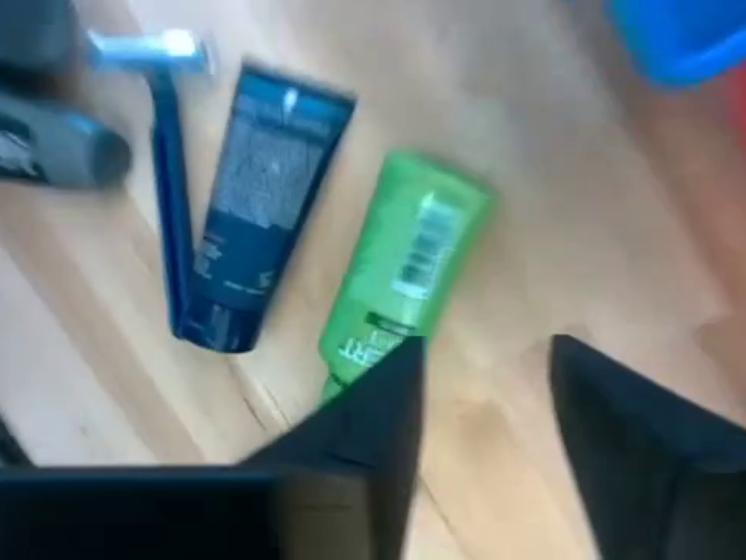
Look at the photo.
To bring the fingertips to the dark tube located at (255, 203), the gripper must move 8.0 cm left, 1.8 cm up and 8.3 cm forward.
The green bottle located at (403, 268) lies ahead of the gripper tips, along the gripper axis, by 5.7 cm.
Before approaching the thin blue razor located at (165, 171), the arm must first move 12.2 cm left and 2.6 cm up.
The z-distance from the camera to the thin blue razor located at (165, 171) is 19.7 cm.
In the wrist camera view, aligning the jaws with the green bottle located at (403, 268) takes a move of 2.5 cm left and 0.2 cm up.
